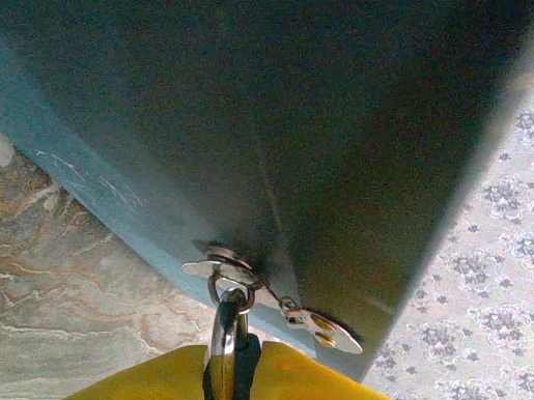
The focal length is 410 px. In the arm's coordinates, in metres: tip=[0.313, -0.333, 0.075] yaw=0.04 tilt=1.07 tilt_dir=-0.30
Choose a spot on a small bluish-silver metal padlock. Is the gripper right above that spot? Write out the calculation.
Small bluish-silver metal padlock: at (223, 361)
Going straight down, the gripper lands at: (53, 271)
Error right in the image ≈ -0.007 m (measured parallel to the ground, though from here the point appears right of the landing spot)
Error up in the image ≈ 0.019 m (measured parallel to the ground, though from here the point appears below the landing spot)
Image right, in the arm's axes = (cos(yaw), sin(yaw)) = (cos(0.04), sin(0.04)) = (0.999, 0.040)
Image up, in the arm's axes = (-sin(yaw), cos(yaw)) = (-0.040, 0.999)
Move = error right × image right + error up × image up = -0.007 × (0.999, 0.040) + 0.019 × (-0.040, 0.999) = (-0.008, 0.019) m
New position = tip + move = (0.313, -0.333) + (-0.008, 0.019) = (0.305, -0.314) m
Length of the move = √((-0.008)² + 0.019²) = 0.021 m
Lined up (within 0.02 m)? 0.021 ≥ 0.02, so no
